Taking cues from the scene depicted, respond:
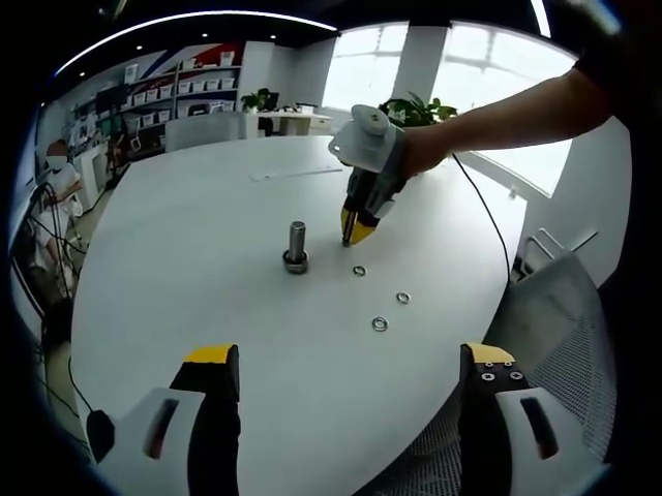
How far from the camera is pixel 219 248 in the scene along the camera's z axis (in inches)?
11.45

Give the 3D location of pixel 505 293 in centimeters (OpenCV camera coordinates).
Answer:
(31.9, 8.1, 33.6)

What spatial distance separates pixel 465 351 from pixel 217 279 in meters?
0.272

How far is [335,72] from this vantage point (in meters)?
3.041

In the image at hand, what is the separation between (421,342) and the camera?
0.752 feet

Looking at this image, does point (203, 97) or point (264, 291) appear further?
point (203, 97)

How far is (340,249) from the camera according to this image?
0.342m

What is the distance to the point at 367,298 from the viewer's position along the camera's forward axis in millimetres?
272

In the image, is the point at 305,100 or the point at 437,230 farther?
the point at 305,100

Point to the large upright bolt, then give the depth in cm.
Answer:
(297,247), 26.7 cm

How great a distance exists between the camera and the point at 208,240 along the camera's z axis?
30.1cm

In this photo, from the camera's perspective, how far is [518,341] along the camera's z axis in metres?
0.220

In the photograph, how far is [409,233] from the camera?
0.425m

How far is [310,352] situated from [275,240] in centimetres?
19.1

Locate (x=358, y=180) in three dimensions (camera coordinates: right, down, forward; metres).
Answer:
(0.023, -0.106, 0.308)

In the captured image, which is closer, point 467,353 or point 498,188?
point 467,353

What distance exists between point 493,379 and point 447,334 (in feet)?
0.652

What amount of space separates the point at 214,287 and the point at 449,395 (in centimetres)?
30.0
